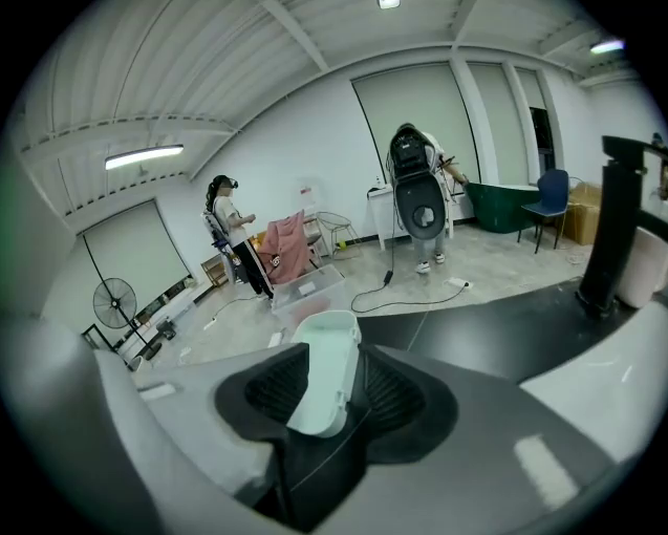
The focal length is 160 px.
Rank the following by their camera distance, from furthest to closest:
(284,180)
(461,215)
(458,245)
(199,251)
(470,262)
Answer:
(199,251) > (284,180) > (461,215) > (458,245) > (470,262)

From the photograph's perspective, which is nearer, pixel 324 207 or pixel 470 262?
pixel 470 262

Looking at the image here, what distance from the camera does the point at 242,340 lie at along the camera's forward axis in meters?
1.408

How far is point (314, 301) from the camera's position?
46.32 inches

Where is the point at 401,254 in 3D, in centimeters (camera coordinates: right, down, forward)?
(82.9, -16.2, 186.0)

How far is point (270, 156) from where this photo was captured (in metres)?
2.284

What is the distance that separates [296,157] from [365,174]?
1.147 metres

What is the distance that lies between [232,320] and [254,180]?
95.52 inches

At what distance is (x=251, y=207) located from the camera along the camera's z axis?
2.820 meters

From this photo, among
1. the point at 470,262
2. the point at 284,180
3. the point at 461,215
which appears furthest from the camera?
the point at 284,180

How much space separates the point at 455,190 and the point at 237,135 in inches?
151.09

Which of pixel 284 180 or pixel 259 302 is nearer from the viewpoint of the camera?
pixel 259 302

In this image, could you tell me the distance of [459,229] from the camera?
189.0 centimetres

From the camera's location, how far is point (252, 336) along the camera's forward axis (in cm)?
142.6

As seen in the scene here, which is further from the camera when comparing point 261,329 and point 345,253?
point 345,253

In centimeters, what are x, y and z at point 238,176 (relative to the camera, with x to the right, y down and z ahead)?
(-187.6, -178.0, 258.6)

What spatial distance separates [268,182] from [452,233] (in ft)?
9.848

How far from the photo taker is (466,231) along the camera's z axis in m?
1.789

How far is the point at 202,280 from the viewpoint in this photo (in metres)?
3.146

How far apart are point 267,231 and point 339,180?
1.308 meters

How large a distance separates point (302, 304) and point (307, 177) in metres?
2.095

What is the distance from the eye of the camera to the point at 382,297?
1326 mm

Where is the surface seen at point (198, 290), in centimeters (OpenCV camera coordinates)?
(-306.8, 51.1, 294.0)
